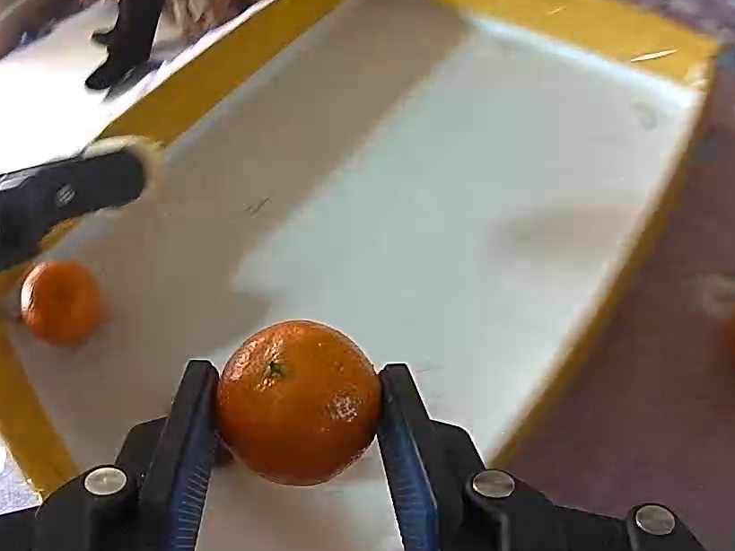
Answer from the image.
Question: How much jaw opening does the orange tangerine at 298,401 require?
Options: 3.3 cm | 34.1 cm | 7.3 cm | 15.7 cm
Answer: 3.3 cm

